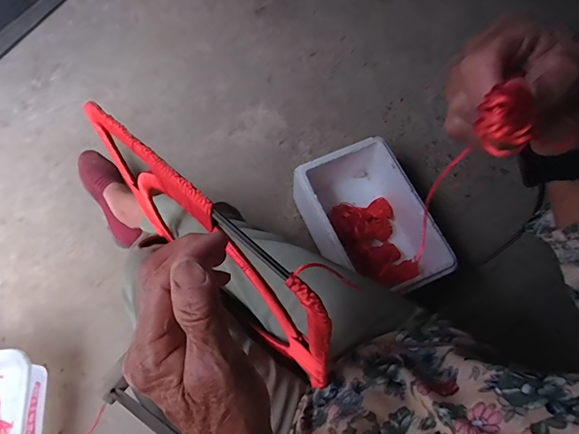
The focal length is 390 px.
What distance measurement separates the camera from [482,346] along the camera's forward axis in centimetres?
43.8

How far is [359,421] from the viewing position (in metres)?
0.36

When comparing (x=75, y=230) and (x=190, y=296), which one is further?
(x=75, y=230)

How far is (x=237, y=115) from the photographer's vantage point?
1083mm

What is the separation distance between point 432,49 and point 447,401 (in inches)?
42.29

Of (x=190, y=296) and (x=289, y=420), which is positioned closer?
(x=190, y=296)

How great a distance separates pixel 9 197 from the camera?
0.94m

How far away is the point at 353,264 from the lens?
782mm

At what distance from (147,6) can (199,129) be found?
484mm

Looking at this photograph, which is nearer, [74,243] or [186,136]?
[74,243]

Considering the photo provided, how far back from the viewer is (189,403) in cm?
19.1

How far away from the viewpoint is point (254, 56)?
3.713 feet

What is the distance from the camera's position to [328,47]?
1148 millimetres

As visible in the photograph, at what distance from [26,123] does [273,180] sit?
66.7cm

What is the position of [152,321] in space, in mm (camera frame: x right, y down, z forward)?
(-71, 54, 200)

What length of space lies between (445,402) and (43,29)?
4.618ft

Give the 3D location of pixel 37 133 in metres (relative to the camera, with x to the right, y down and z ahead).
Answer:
(-0.649, -0.215, 1.005)

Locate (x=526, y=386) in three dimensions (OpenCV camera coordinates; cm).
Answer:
(16.1, 11.5, 26.4)

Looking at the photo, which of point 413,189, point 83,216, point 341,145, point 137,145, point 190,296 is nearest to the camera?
point 190,296

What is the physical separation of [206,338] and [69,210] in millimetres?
882

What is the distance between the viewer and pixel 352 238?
855 millimetres

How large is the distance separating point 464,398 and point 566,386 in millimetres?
70

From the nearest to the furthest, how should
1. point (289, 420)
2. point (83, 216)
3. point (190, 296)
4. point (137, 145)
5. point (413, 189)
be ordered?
point (190, 296), point (137, 145), point (289, 420), point (413, 189), point (83, 216)
